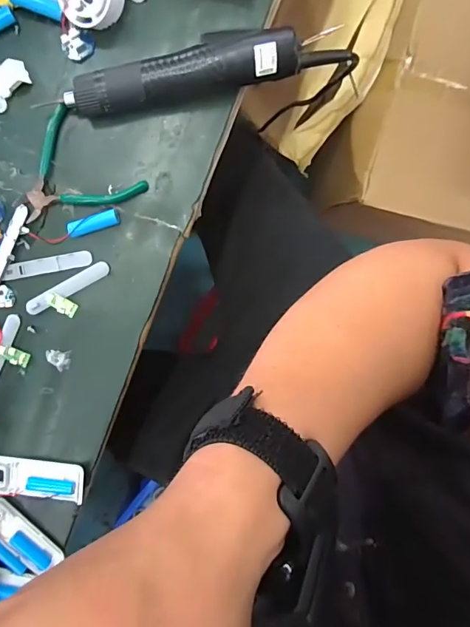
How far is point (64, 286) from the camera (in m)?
0.417
